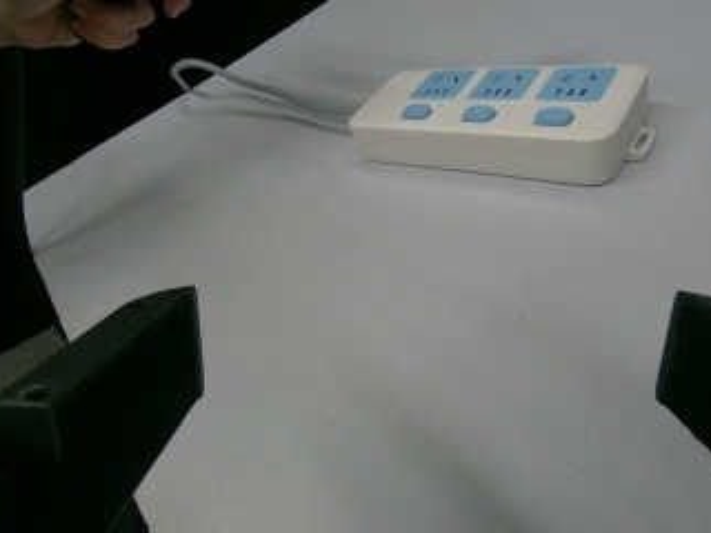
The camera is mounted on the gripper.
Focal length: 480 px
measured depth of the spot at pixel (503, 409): 17.8 centimeters.
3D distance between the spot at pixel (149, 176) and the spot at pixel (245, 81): 12.8 centimeters.
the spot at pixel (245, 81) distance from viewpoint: 46.5 centimeters.
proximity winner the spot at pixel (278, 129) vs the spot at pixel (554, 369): The spot at pixel (554, 369).
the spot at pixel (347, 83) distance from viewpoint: 42.4 centimeters.
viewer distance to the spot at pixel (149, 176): 43.9 centimeters.
